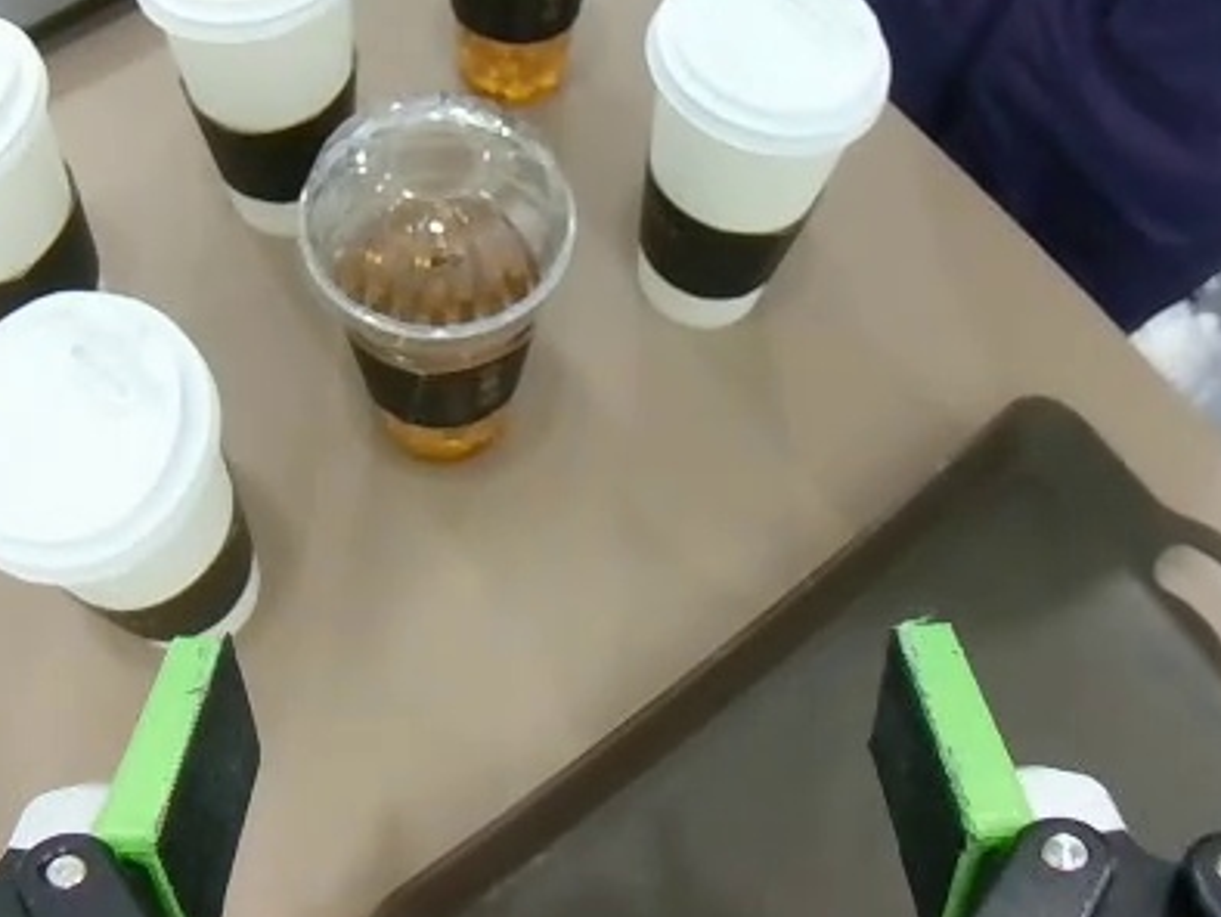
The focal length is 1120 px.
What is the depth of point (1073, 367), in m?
0.532
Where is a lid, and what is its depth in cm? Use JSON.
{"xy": [770, 51], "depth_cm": 38.7}
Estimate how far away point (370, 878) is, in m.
0.394
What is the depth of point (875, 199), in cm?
57.1
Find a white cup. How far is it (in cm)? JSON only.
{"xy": [79, 469], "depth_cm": 29.1}
